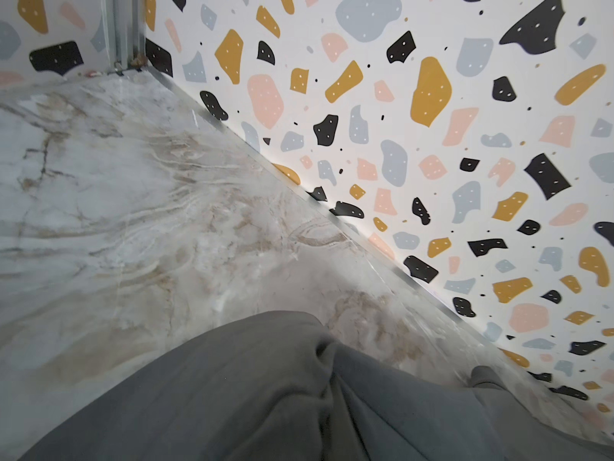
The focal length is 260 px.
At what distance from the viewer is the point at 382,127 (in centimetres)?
32.4

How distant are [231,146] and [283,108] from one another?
0.09 m

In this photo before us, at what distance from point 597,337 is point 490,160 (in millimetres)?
317

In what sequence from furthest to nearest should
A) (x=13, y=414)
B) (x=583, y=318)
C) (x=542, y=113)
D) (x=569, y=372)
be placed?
(x=569, y=372) → (x=583, y=318) → (x=542, y=113) → (x=13, y=414)

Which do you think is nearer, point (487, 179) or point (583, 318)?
point (487, 179)

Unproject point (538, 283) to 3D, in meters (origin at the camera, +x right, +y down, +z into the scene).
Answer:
(0.330, 0.071, 0.354)

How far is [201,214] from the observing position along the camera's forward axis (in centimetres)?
28.1

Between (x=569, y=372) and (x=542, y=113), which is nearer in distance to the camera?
(x=542, y=113)

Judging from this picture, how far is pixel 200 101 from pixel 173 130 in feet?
0.32

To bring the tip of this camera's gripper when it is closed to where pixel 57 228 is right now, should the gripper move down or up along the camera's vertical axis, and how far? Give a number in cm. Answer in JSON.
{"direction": "up", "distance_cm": 5.7}

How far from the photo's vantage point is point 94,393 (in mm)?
168

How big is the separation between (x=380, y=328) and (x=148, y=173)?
12.23 inches

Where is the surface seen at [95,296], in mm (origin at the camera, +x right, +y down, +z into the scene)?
(-161, 47, 198)

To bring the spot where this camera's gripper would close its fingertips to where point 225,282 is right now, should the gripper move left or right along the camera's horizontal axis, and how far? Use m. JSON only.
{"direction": "left", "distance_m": 0.080}

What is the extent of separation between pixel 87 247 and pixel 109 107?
0.17m

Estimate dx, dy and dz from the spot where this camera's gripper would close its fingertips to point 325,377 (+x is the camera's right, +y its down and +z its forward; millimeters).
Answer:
(9, 24, 54)

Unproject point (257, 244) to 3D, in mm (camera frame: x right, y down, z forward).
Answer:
(-56, 16, 293)

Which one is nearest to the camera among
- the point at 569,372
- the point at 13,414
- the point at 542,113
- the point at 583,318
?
the point at 13,414

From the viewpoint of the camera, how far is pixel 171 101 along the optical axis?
35.5 centimetres

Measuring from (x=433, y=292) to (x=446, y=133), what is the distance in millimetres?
243

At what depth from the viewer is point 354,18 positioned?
0.28 m

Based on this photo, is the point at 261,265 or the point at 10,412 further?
the point at 261,265

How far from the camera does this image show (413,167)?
335 mm

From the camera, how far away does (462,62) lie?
10.36 inches

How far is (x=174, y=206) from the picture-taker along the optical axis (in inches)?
10.69

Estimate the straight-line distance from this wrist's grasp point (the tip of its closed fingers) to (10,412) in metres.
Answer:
0.19

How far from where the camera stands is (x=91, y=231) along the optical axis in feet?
0.73
